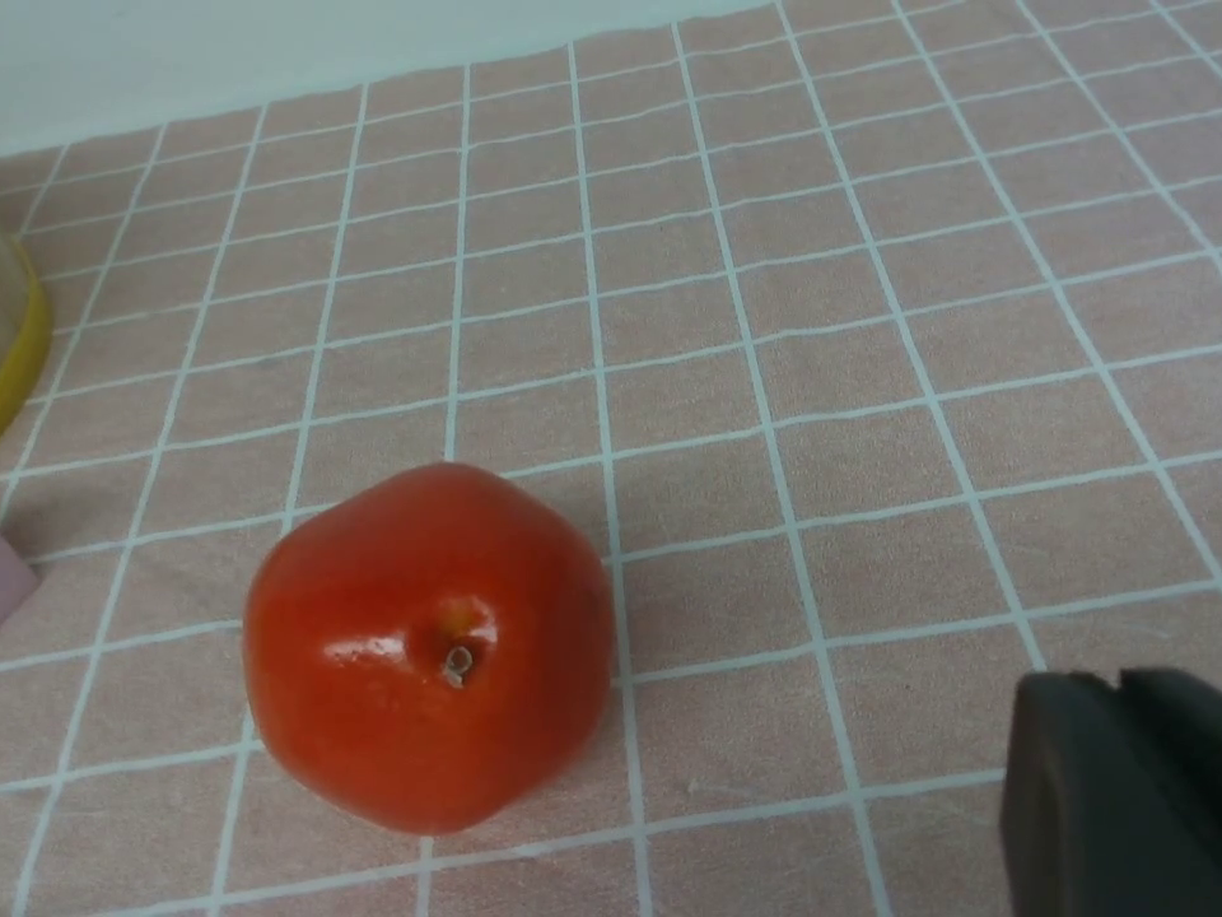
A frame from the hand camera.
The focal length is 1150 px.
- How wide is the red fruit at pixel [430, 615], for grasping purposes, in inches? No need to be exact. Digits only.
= 3
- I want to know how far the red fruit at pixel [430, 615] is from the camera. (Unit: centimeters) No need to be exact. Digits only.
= 22
